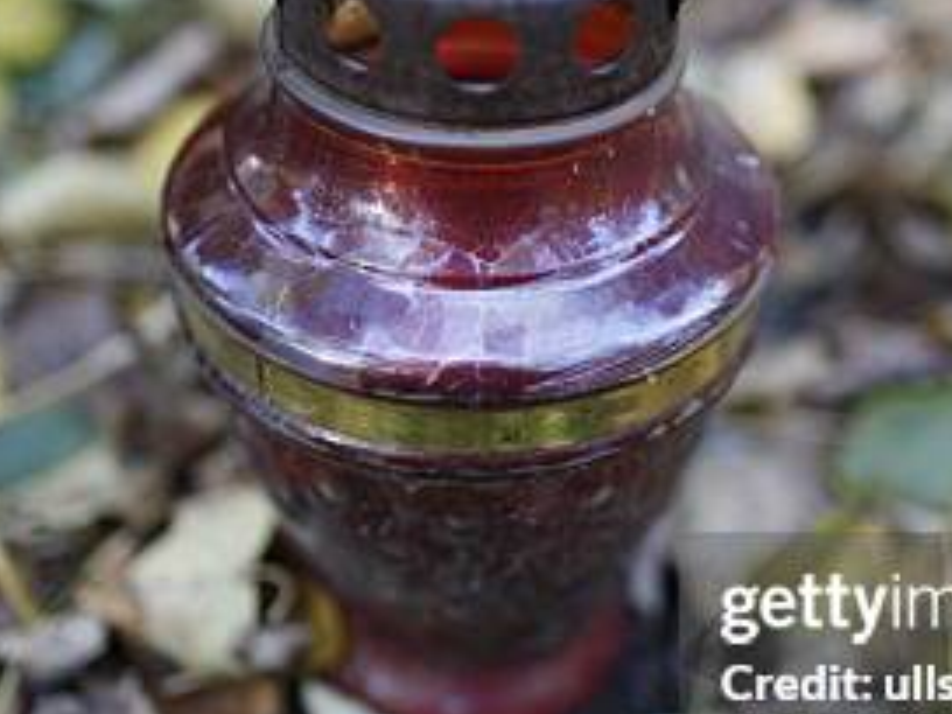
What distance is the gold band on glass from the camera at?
39.3 cm
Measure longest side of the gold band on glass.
9.0 cm
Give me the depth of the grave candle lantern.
39.1 cm
